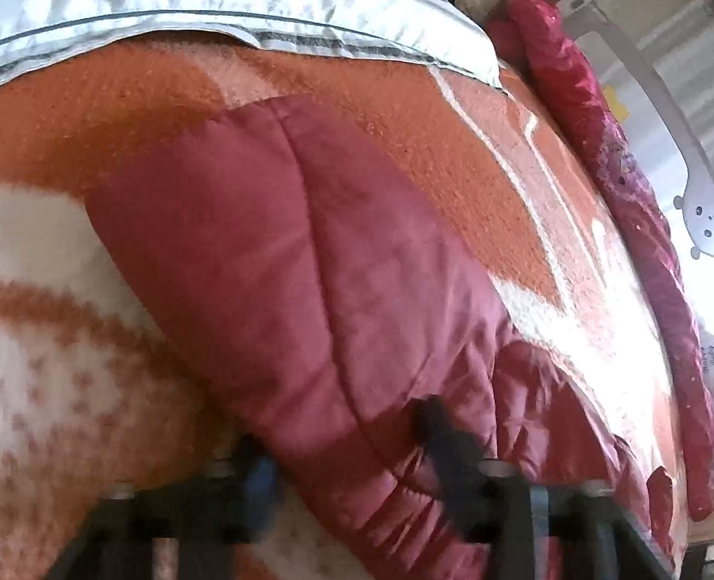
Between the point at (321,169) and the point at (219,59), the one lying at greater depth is the point at (219,59).
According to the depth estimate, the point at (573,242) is 33.5 cm from the camera.
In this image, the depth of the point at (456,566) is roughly 8.1 cm.
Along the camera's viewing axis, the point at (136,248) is 7.8 cm out.
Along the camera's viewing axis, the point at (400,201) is 13.0 cm out.
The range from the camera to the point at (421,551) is 8.0 cm.
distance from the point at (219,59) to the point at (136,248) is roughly 14.8 cm
